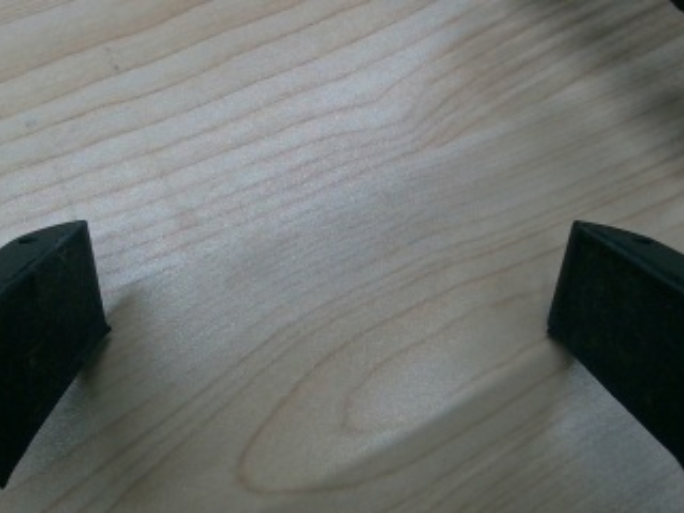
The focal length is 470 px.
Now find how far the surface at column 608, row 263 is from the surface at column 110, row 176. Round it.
About 5 in.
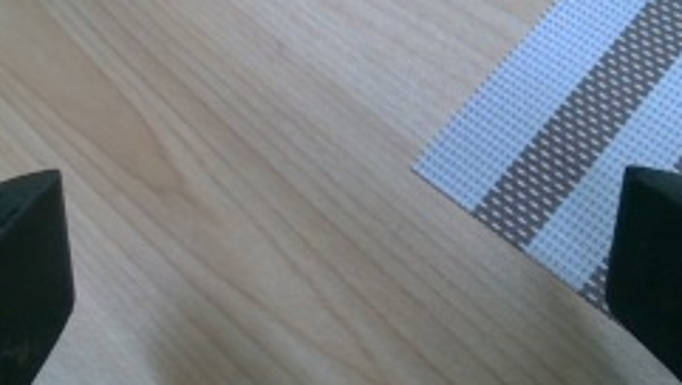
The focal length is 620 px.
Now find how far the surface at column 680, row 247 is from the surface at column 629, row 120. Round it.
About 2 in.
